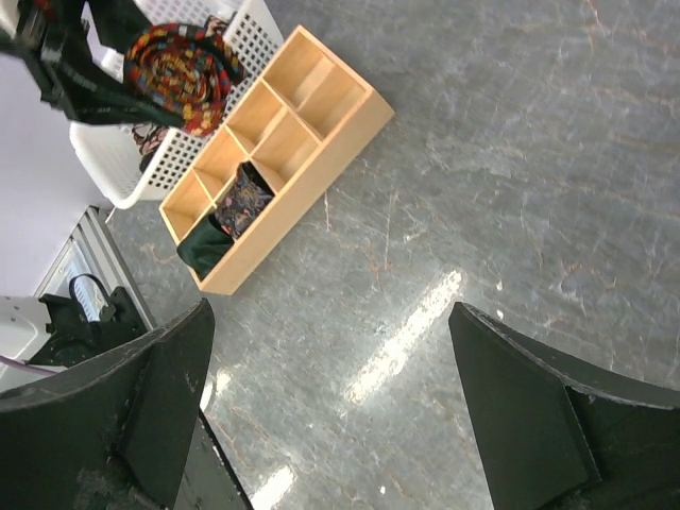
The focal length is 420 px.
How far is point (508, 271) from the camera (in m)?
0.378
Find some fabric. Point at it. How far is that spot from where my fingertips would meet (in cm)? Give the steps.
Where the fingertips would meet: pixel (332, 314), depth ≈ 14.9 cm
Fabric: pixel (249, 196), depth ≈ 47.5 cm
Forward = object depth − fingertip depth = 47.5 − 14.9 = 32.6 cm
Right of the fingertips ≈ -9.9 cm
Down from the fingertips ≈ -8.9 cm
Straight-line distance = √(forward² + right² + down²) = √(32.6² + (-9.9)² + (-8.9)²) = 35.2 cm
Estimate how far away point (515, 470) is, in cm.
9.7
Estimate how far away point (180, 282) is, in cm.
61.5
